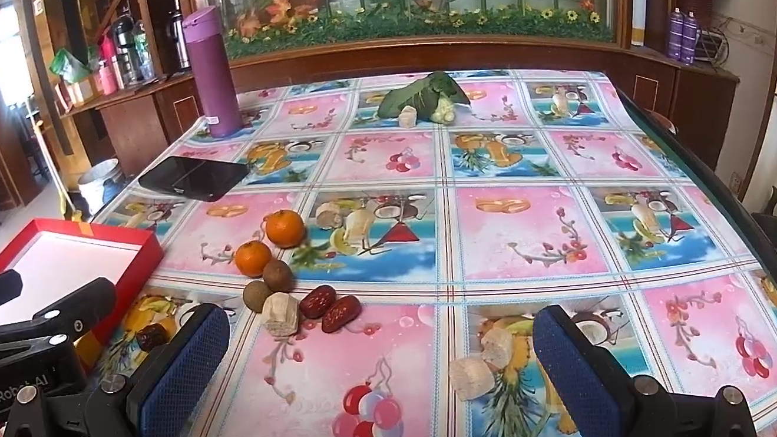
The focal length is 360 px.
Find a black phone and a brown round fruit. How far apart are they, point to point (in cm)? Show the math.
Black phone: pixel (187, 176), depth ≈ 43.5 cm
Brown round fruit: pixel (278, 277), depth ≈ 26.2 cm
Offset in the image plane ≈ 20.2 cm
Depth offset = 43.5 - 26.2 = 17.3 cm
Total distance = √(offset in the image plane² + depth offset²) = √(20.2² + 17.3²) = 26.6 cm
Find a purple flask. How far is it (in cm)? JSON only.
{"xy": [203, 27], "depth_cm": 47.4}
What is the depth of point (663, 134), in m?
0.424
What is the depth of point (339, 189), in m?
0.386
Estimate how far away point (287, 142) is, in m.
0.514
